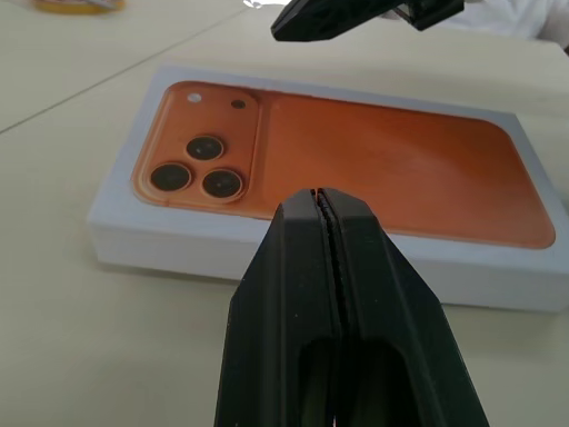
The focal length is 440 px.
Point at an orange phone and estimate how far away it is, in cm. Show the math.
Position in the image: (229, 150)
Endpoints: (146, 139), (534, 188)
Span in the image = √((534 − 146)² + (188 − 139)²) = 391 px
Actual span ≈ 16.3 cm
Depth = focal length × actual span ÷ span in the image = 440 × 16.3 ÷ 391 = 18.3 cm
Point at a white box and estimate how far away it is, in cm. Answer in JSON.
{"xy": [133, 231], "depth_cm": 15.0}
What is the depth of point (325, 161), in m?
0.18
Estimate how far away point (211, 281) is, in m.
0.17
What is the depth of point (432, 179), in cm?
18.0
